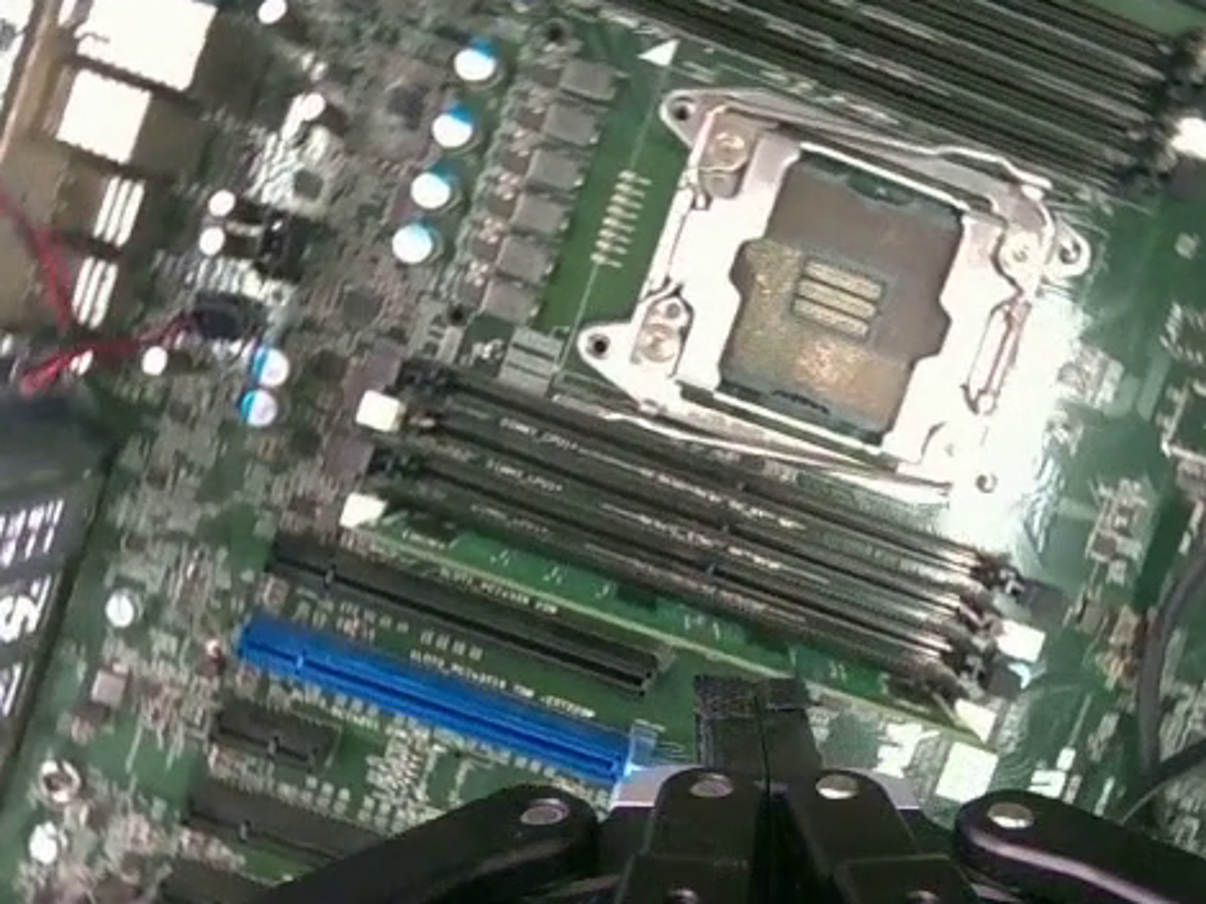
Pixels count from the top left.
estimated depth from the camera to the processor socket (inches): 9
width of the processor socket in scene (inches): 3
